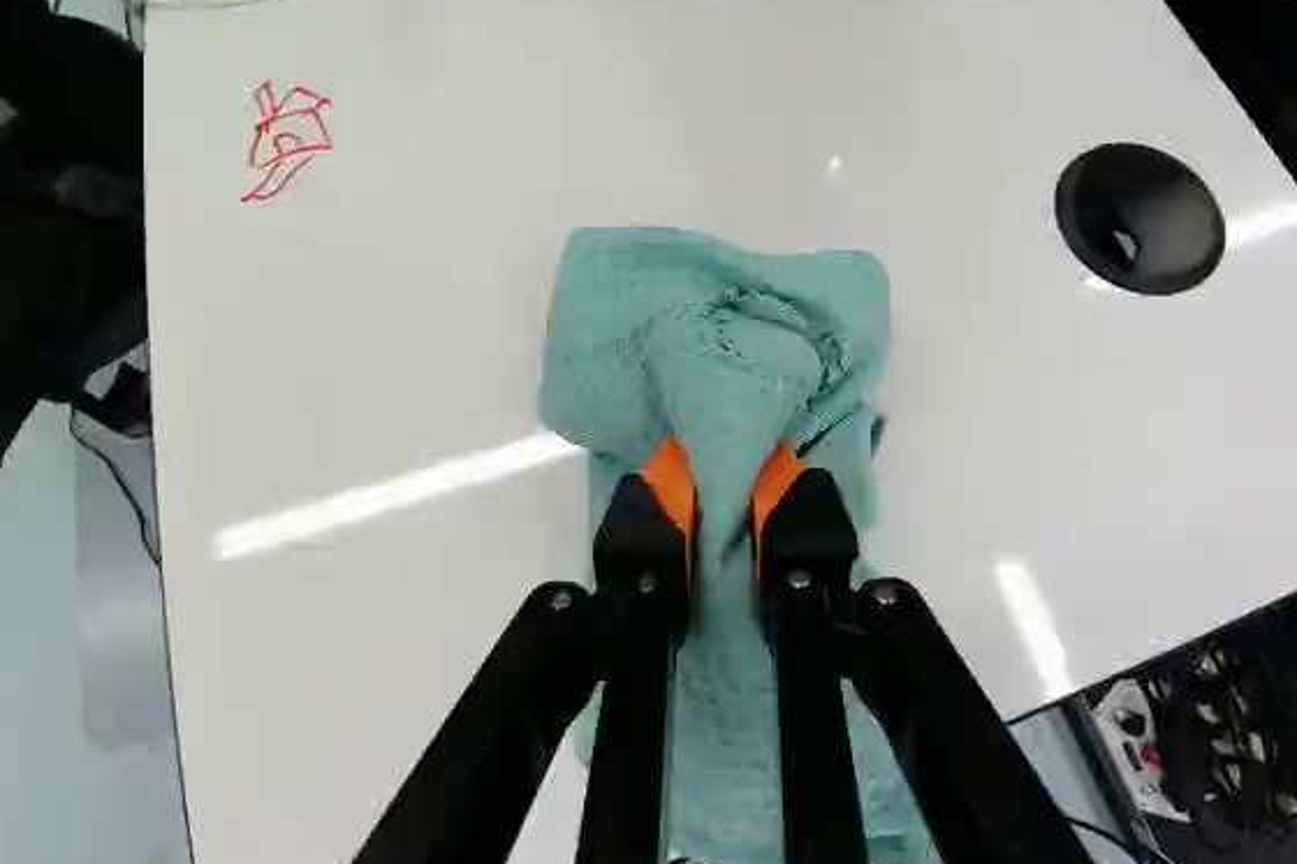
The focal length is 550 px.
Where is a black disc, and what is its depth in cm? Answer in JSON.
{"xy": [1138, 218], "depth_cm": 29.0}
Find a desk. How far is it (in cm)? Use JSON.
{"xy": [406, 313], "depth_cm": 26.9}
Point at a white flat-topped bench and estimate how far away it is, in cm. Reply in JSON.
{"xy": [383, 689], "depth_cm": 21.7}
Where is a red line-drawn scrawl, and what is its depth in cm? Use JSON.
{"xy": [288, 140], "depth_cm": 29.8}
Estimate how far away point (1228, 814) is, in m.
0.709
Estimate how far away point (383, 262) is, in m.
0.276
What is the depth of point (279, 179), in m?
0.290
